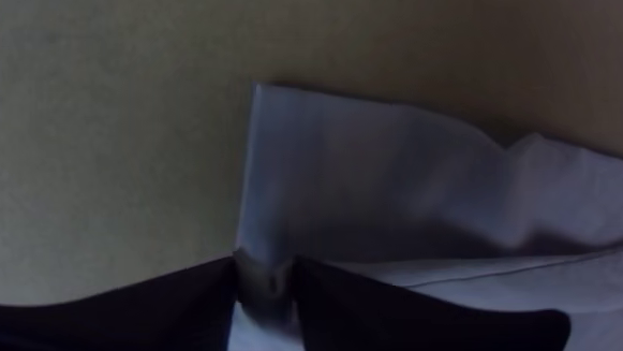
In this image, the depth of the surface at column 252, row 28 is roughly 16.3 cm.
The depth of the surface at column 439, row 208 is 15.8 cm.
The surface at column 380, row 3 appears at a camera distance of 18.2 cm.
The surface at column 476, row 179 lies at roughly 16.3 cm from the camera.
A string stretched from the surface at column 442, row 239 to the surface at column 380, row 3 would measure 12.4 cm.
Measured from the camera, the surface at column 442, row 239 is 15.7 cm away.
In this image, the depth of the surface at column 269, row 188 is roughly 14.7 cm.
